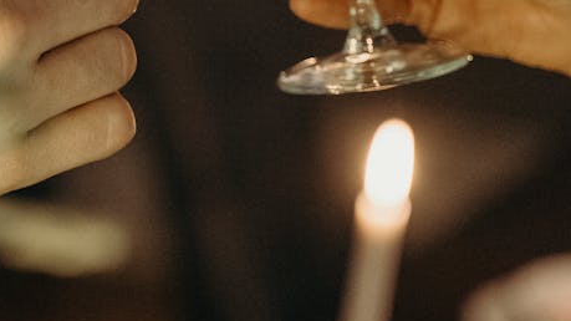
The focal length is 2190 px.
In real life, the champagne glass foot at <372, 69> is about seven centimetres long.
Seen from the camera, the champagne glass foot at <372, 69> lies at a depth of eighty centimetres.
